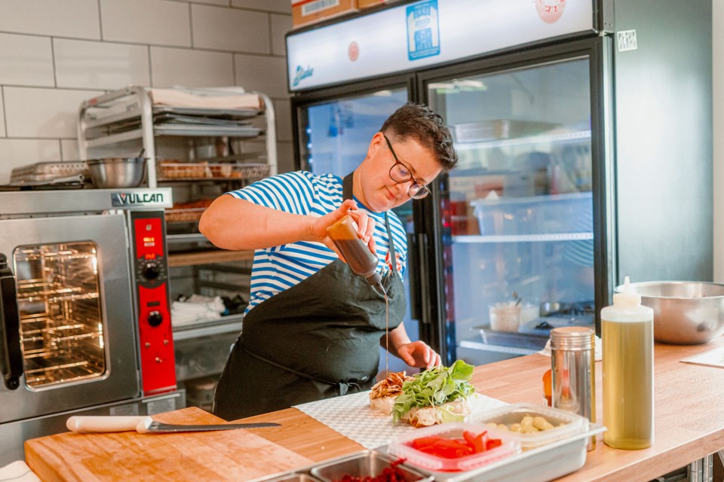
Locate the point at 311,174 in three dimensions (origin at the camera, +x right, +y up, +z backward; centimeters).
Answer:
(-16, 21, -217)

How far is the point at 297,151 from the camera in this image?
3730 millimetres

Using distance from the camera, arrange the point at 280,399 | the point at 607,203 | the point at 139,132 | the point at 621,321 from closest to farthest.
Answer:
the point at 621,321 → the point at 280,399 → the point at 607,203 → the point at 139,132

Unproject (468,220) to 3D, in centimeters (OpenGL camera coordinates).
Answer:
(53, 10, -340)

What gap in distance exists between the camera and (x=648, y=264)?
2.64 meters

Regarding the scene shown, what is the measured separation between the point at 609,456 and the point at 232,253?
253 cm

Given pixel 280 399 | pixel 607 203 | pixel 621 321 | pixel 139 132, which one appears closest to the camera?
pixel 621 321

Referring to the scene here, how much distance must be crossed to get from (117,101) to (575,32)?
2.32m

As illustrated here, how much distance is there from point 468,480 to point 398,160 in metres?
1.10

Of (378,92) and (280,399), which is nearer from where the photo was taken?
(280,399)

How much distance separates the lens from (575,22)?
97.1 inches

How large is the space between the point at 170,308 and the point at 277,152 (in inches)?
65.8

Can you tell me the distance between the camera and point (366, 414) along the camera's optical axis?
160cm

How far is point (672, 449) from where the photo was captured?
4.35 feet

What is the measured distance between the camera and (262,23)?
4.25m

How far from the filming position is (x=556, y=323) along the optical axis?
10.5 ft

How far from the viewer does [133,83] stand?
12.3ft

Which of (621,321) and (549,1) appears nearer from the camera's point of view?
(621,321)

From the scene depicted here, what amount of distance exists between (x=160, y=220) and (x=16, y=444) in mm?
983

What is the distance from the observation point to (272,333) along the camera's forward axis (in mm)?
2072

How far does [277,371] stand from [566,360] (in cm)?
101

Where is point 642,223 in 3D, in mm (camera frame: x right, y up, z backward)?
(1072, 68, -2607)
